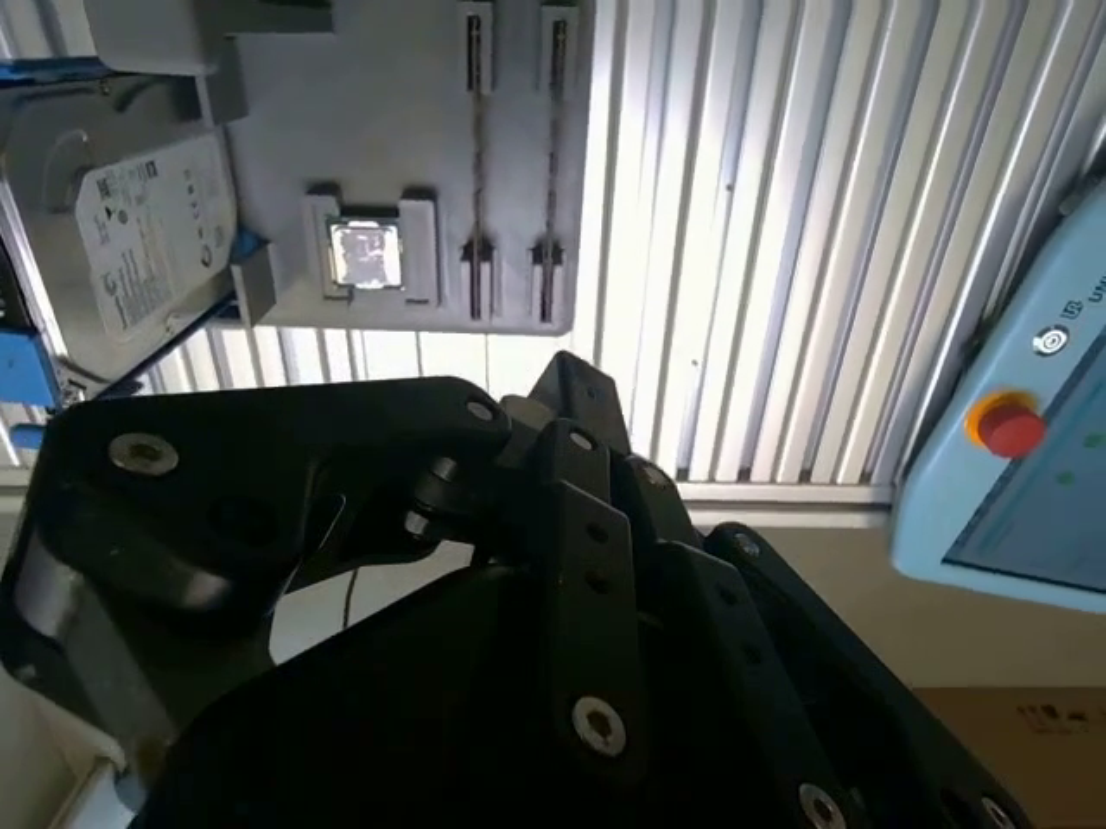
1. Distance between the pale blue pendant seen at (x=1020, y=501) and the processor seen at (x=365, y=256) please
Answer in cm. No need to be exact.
40 centimetres or so.
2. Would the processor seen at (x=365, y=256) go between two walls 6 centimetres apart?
Yes.
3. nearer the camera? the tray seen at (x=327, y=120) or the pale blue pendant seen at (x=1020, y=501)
The tray.
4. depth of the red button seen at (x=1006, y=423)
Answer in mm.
Looks like 357 millimetres.
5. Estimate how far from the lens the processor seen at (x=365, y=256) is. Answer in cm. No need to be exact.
The depth is 34 centimetres.
